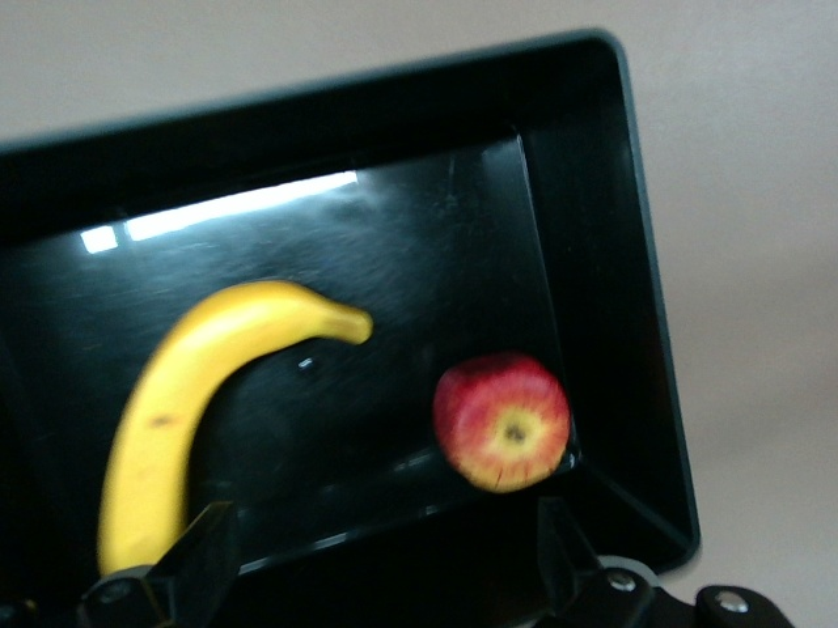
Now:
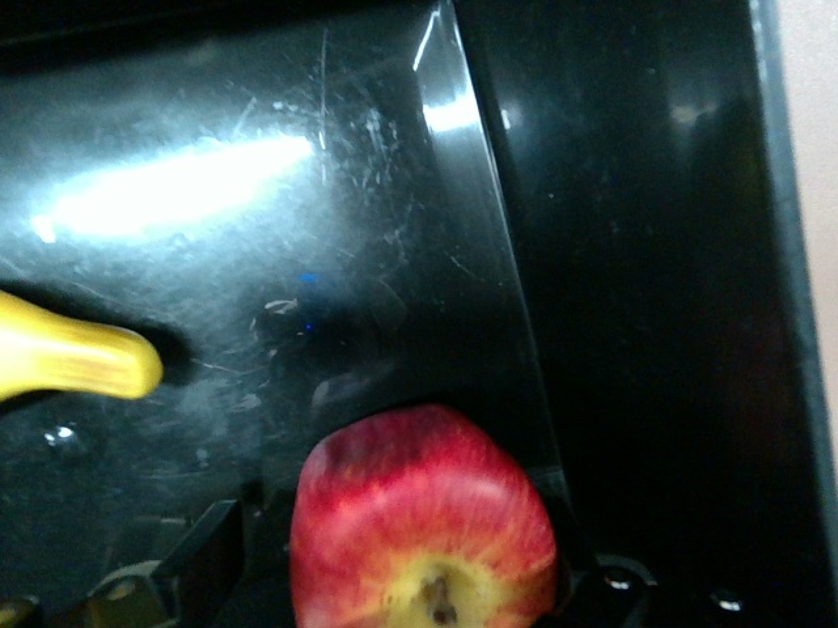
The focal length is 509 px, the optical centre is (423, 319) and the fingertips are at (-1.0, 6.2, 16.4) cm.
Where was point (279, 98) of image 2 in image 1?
[428, 191]
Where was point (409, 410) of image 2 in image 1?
[495, 353]
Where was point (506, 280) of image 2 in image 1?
[541, 289]
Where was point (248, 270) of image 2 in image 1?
[406, 280]
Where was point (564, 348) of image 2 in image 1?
[573, 325]
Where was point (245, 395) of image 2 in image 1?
[401, 346]
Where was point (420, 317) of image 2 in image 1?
[496, 307]
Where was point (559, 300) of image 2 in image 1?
[571, 300]
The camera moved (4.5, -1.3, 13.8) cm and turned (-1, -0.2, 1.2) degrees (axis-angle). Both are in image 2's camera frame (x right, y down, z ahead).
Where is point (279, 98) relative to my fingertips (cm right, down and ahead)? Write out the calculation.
Match in image 1: (428, 191)
Lens distortion: small
Corrected for the turn = (428, 191) rotated by (1, 0.2, -1.2) degrees = (427, 181)
Shift in x = 427 - 279 = 148 px
Pixels from centre = 427 - 423 = 4 px
Depth = (focal length × move right - pixels from centre × move ahead) / shift = (509 × 4.5 - 4 × 13.8) / 148 = (2290.5 - 55.2) / 148 = 2235.3 / 148 = 15.1 cm
Right of the camera = (x - centre x) × depth / focal length = (279 - 423) × 15.1 / 509 = -4.3 cm
Down from the camera = (y - centre y) × depth / focal length = (98 - 319) × 15.1 / 509 = -6.6 cm
From the fingertips = (right, down, depth) - fingertips = (-4.3, -6.6, 15.1) - (-1.0, 6.2, 16.4) = (-3.3, -12.8, -1.3) cm
Would the fingertips close on that exact spot? no
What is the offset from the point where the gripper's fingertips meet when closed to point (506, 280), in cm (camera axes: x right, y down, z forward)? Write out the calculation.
Match in image 1: (541, 289)
Lens distortion: small
Corrected for the turn = (541, 289) rotated by (1, 0.2, -1.2) degrees = (542, 278)
Shift in x = 542 - 506 = 36 px
Pixels from centre = 542 - 423 = 119 px
Depth = (focal length × move right - pixels from centre × move ahead) / shift = (509 × 4.5 - 119 × 13.8) / 36 = (2290.5 - 1642.2) / 36 = 648.3 / 36 = 18.0 cm
Right of the camera = (x - centre x) × depth / focal length = (506 - 423) × 18.0 / 509 = 2.9 cm
Down from the camera = (y - centre y) × depth / focal length = (280 - 319) × 18.0 / 509 = -1.4 cm
From the fingertips = (right, down, depth) - fingertips = (2.9, -1.4, 18.0) - (-1.0, 6.2, 16.4) = (3.9, -7.6, 1.6) cm
Would the fingertips close on that exact spot? no
